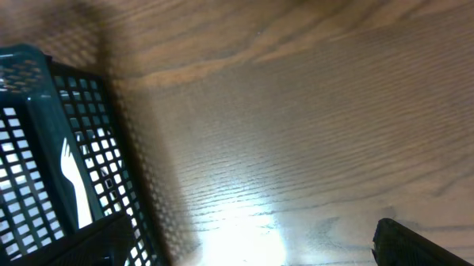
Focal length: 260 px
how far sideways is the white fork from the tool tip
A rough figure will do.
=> left: 21 centimeters
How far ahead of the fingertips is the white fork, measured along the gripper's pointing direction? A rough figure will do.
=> 18 centimeters
